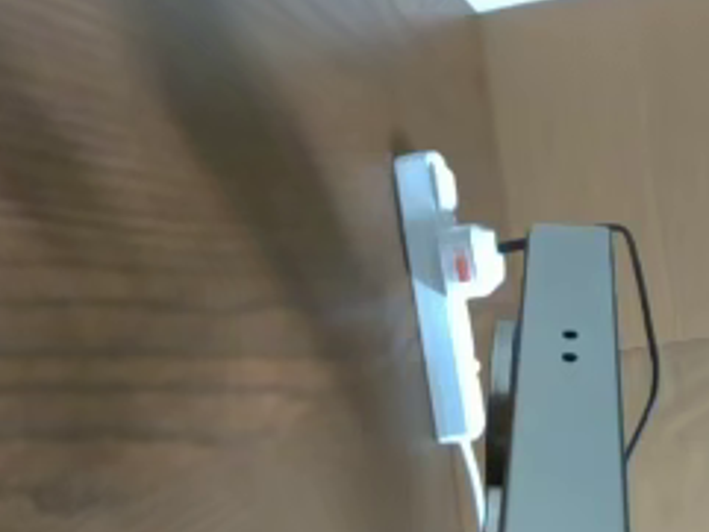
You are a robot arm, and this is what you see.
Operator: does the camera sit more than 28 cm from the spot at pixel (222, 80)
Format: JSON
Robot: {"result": true}
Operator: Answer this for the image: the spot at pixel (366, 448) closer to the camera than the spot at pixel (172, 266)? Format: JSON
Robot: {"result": false}
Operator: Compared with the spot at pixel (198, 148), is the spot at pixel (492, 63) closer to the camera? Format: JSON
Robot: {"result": false}
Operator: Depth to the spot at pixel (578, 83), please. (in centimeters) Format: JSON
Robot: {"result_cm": 105.8}
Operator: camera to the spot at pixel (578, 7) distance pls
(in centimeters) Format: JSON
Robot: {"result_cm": 105.5}
